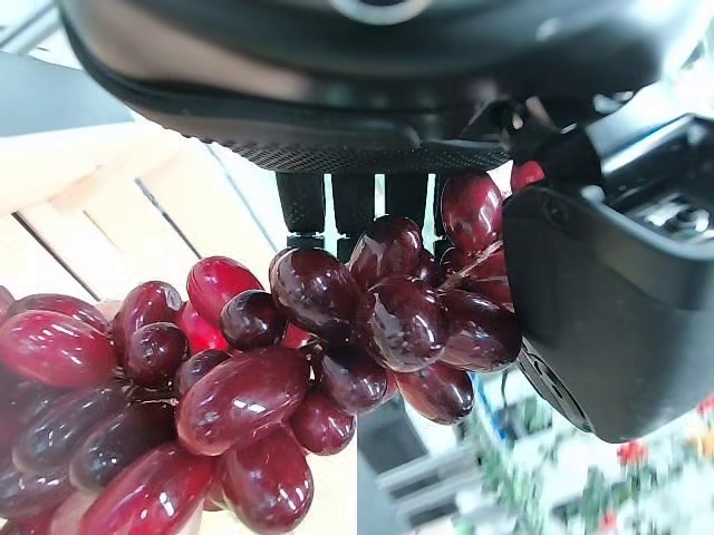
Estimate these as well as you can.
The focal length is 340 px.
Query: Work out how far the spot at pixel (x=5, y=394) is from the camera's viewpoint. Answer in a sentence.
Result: I'd estimate 8.9 cm.
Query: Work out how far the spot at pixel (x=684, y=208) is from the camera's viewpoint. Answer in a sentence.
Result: I'd estimate 6.1 cm.
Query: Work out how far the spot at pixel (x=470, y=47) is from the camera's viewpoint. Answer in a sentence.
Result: I'd estimate 5.0 cm.
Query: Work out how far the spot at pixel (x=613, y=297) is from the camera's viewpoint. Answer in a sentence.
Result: I'd estimate 6.3 cm.
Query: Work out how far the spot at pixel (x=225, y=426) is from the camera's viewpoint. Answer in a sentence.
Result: I'd estimate 7.7 cm.
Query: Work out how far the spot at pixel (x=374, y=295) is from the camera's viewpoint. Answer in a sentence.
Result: I'd estimate 8.0 cm.
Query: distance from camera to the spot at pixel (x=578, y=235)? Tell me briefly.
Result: Maybe 6.2 cm.
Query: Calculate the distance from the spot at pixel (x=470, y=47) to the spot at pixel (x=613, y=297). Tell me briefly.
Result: Best guess: 5.0 cm.
